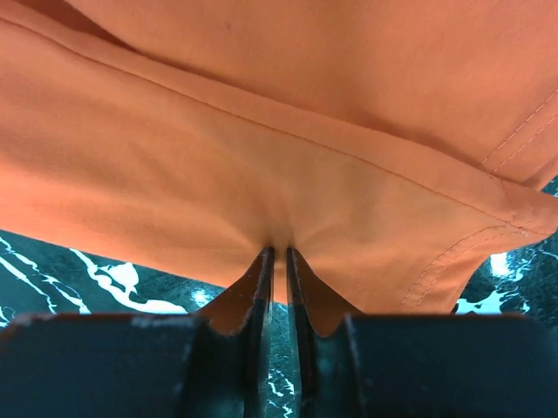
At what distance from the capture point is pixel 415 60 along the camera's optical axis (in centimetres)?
10.4

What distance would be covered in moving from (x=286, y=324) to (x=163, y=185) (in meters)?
0.101

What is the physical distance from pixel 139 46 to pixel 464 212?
124 millimetres

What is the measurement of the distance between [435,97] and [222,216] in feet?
0.279

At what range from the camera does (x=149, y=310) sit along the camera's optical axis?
172mm

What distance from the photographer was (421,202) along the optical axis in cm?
12.6

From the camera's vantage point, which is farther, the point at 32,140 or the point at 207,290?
the point at 207,290

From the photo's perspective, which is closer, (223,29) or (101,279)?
(223,29)

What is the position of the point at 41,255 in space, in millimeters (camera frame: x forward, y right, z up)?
(149, -106, -19)

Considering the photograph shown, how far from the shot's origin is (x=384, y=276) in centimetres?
15.1

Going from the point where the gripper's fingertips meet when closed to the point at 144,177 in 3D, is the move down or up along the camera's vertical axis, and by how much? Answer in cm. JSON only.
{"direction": "up", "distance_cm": 3.2}

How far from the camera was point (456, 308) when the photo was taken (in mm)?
178

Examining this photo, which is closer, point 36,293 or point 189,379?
point 189,379

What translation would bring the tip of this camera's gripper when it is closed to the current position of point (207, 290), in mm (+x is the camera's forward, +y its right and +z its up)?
(15, -34, -18)

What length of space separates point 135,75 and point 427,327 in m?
0.104

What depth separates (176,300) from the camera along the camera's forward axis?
168 mm

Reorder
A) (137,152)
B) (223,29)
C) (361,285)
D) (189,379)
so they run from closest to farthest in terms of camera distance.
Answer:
(189,379) → (223,29) → (137,152) → (361,285)

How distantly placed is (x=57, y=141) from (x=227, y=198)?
0.060m

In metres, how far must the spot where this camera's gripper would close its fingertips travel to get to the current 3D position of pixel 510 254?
0.108

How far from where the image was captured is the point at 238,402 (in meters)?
0.064

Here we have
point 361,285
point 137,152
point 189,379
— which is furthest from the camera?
point 361,285

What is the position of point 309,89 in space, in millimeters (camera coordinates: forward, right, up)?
(108, 9, 39)

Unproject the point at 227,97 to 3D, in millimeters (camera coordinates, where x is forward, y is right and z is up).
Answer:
(107, -17, 36)

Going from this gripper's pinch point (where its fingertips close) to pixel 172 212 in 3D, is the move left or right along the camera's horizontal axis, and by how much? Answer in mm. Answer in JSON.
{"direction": "left", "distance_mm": 40}

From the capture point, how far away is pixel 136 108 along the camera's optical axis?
0.108 metres

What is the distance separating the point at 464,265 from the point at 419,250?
22 millimetres

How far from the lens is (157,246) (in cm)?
13.8
